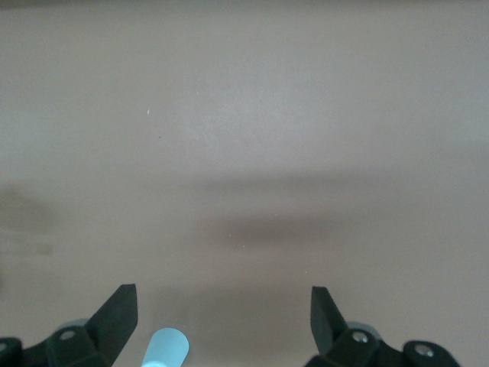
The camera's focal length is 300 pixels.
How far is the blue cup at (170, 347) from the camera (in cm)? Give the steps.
Real span ≈ 7.6 cm
Endpoints: (147, 347), (189, 347)
Span in pixels = 189 - 147 = 42 px
Depth = focal length · real span / span in pixels = 300 · 7.6 / 42 = 54.3 cm
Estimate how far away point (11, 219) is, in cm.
55.2
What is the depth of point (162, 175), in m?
0.529
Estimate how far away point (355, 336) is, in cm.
10.4
